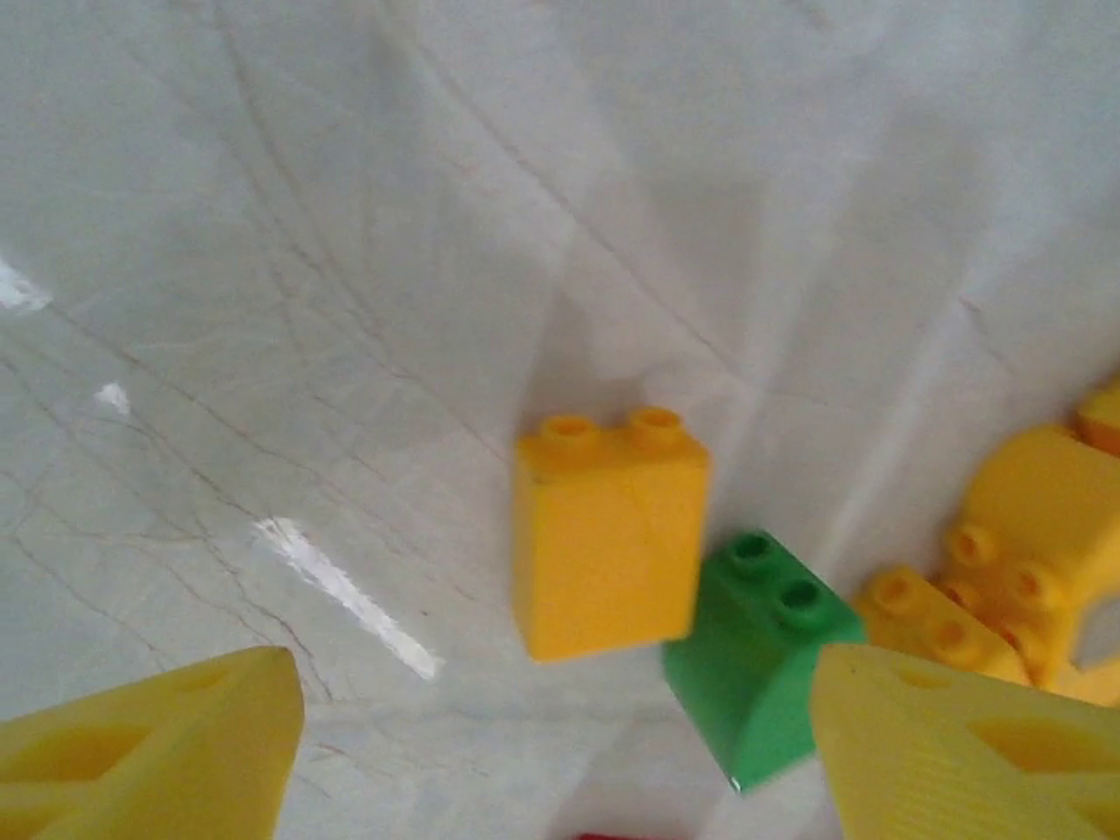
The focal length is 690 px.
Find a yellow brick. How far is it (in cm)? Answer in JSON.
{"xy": [608, 499], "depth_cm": 11.2}
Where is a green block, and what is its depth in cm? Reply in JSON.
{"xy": [741, 674], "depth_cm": 12.5}
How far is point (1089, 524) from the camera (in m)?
0.137
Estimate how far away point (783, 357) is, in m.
0.132
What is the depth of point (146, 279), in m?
0.094
